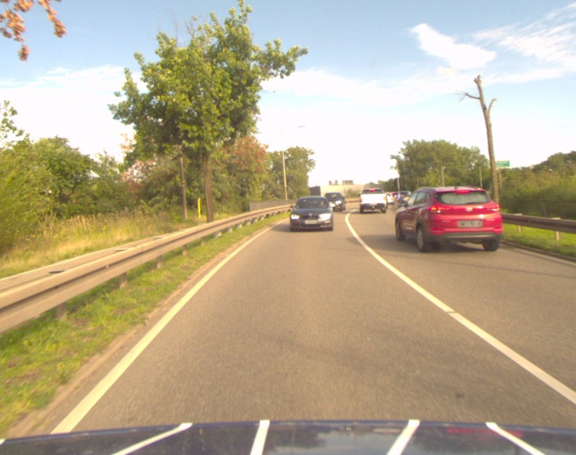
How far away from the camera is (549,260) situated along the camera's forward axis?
10355mm

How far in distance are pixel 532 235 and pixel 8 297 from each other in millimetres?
13522

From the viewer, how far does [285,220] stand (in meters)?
26.5

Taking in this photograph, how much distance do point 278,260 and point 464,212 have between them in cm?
445

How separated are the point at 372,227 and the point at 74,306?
1666cm

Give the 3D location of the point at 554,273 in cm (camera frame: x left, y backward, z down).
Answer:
(-514, -897, 87)

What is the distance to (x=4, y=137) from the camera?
13649mm

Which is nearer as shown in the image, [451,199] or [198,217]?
[451,199]

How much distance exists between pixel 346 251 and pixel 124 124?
8913 mm

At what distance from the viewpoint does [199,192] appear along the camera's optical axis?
27257 mm

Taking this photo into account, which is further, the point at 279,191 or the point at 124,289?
the point at 279,191

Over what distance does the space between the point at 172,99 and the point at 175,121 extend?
1707mm

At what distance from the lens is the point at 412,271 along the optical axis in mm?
9385

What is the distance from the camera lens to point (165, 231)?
19909 mm

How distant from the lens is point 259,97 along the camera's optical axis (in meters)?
16.3

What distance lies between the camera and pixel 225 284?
841 centimetres

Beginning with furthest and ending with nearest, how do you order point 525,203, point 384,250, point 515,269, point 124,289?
point 525,203, point 384,250, point 515,269, point 124,289

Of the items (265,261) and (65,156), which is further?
(65,156)

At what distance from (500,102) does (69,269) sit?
49.7ft

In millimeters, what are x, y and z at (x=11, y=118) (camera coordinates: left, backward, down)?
(8980, -13593, -3511)

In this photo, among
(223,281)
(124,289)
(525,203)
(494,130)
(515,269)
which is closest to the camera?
(124,289)

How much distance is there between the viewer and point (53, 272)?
10.6 m

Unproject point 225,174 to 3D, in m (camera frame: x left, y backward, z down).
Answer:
(5.04, -34.34, -4.22)
